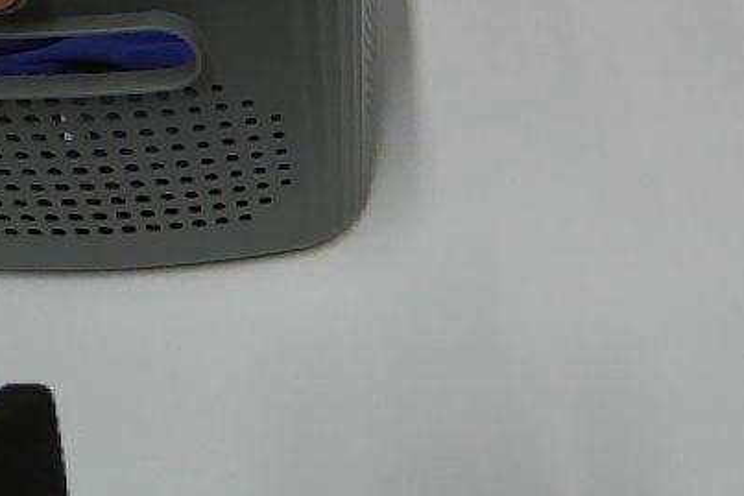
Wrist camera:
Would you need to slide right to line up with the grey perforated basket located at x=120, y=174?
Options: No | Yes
No
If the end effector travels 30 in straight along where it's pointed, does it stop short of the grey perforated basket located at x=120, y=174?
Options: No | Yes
No
